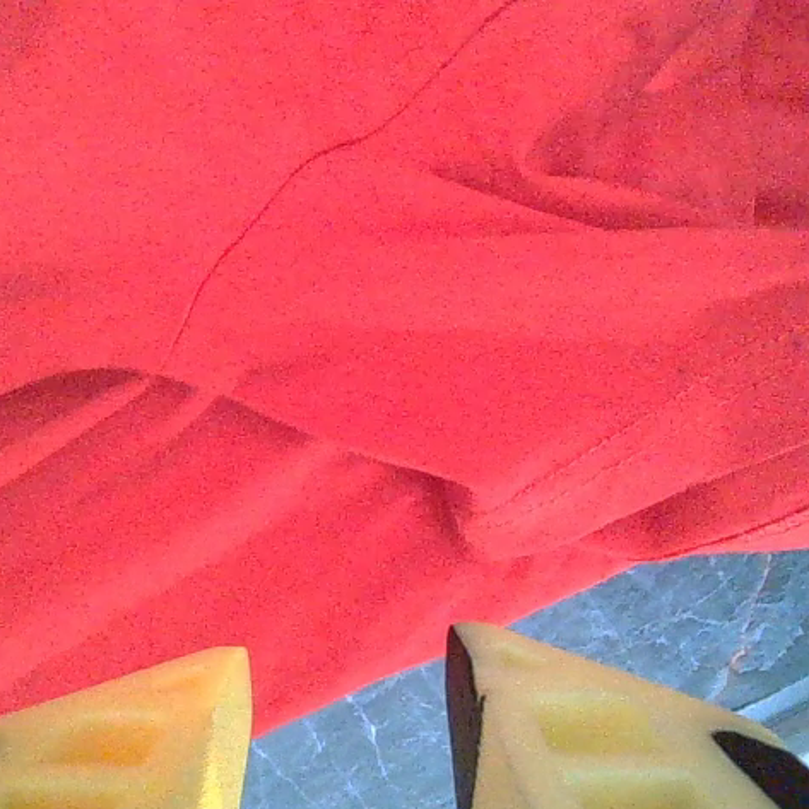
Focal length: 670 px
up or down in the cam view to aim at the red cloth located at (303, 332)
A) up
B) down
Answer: A
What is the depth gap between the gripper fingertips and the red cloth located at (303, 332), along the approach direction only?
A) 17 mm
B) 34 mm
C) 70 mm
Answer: C
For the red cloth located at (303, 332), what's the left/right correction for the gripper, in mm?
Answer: Left 10 mm
